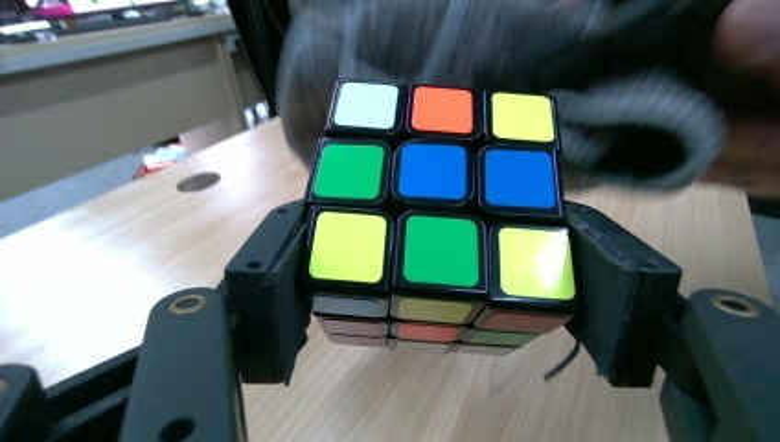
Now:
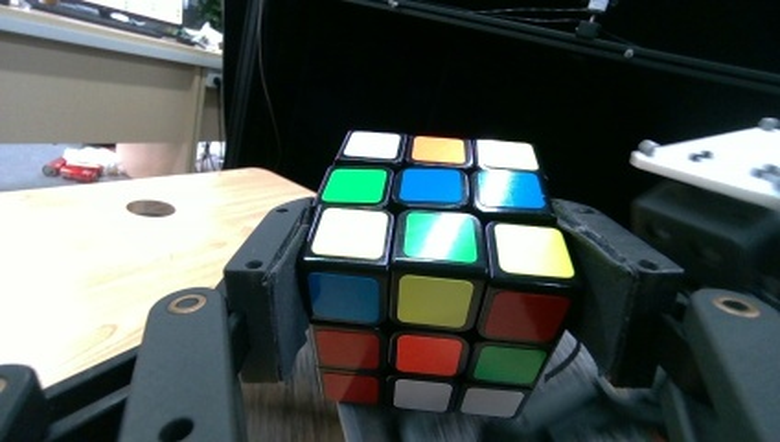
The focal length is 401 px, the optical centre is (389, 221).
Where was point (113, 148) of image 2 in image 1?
[178, 141]
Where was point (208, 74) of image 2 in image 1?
[227, 39]
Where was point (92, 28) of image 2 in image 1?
[112, 34]
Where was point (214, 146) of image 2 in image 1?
[260, 108]
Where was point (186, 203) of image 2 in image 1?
[230, 167]
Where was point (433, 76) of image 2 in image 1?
out of view
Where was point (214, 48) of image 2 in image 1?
[223, 10]
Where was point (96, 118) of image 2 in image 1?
[151, 119]
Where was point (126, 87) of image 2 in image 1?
[162, 80]
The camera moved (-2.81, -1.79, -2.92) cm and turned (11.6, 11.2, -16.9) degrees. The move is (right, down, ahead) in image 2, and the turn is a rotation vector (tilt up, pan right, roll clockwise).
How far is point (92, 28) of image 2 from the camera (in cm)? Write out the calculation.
Match in image 1: (112, 34)
Lens distortion: small
Corrected for the turn = (112, 34) rotated by (-11.6, -11.2, 16.9) degrees = (77, 19)
Shift in x = 77 - 92 = -15 px
Pixels from centre = 77 - 389 = -312 px
Depth = (focal length * move right - pixels from centre * move ahead) / shift = (401 * (-2.81) - (-312) * (-2.92)) / (-15) = (-1126.81 - 911.04) / (-15) = -2037.85 / (-15) = 135.9 cm
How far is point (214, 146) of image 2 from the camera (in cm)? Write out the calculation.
Match in image 1: (260, 108)
Lens distortion: small
Corrected for the turn = (260, 108) rotated by (-11.6, -11.2, 16.9) degrees = (205, 141)
Shift in x = 205 - 214 = -9 px, too small to triangulate
Depth by eye: about 191.9 cm
